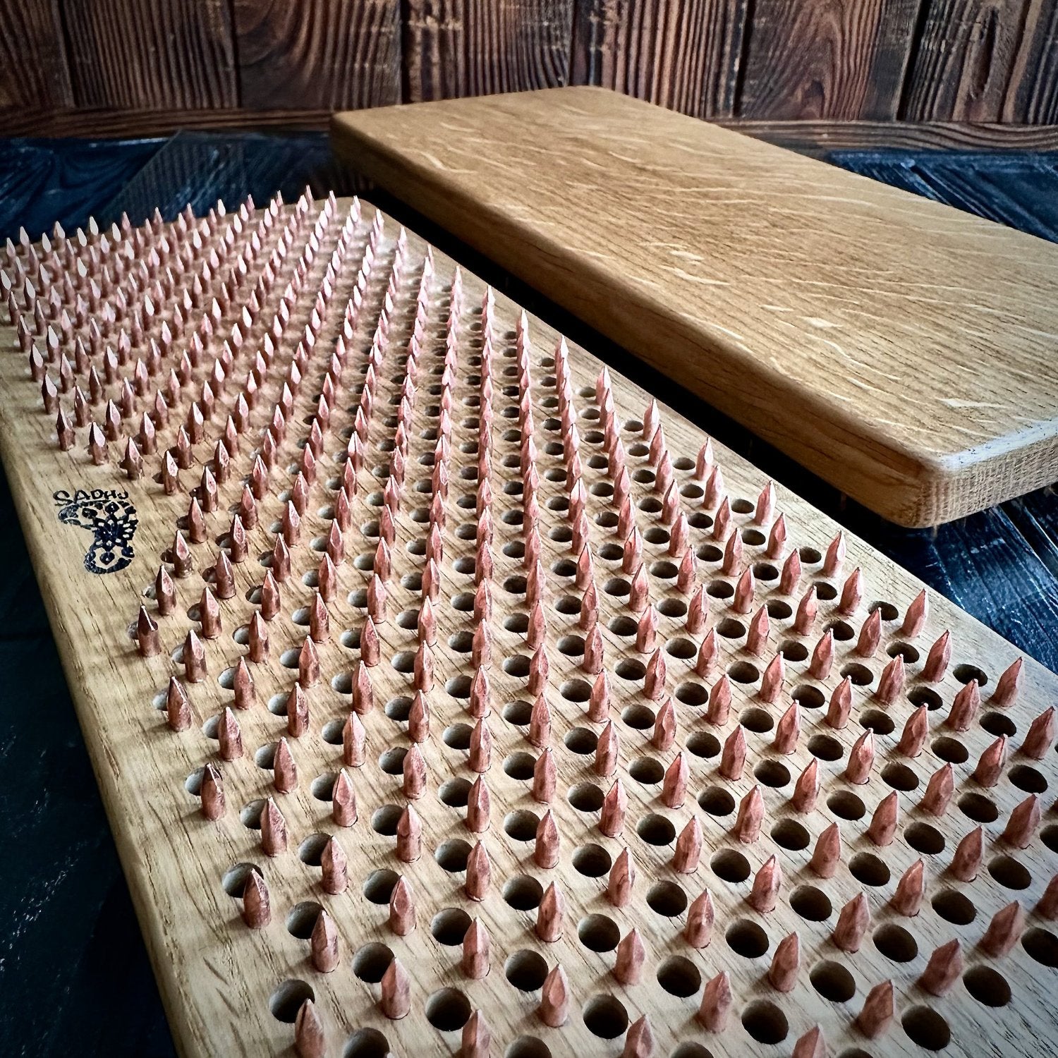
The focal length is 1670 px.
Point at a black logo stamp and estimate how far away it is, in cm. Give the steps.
Pixel: (101, 525)
Endpoints: (78, 489), (126, 565)
Size in pixels = √((126 − 78)² + (565 − 489)²) = 90 px
Physical size ≈ 2.5 cm
Distance = focal length × physical size ÷ size in pixels = 1670 × 2.5 ÷ 90 = 46.4 cm
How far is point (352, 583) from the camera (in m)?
0.447
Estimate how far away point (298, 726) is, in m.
0.399
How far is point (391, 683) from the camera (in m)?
0.415
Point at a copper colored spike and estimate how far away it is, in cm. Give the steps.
Pixel: (852, 924)
Endpoints: (843, 950), (862, 893)
Size in pixels = √((862 − 843)² + (950 − 893)²) = 60 px
Physical size ≈ 1.3 cm
Distance = focal length × physical size ÷ size in pixels = 1670 × 1.3 ÷ 60 = 36.2 cm
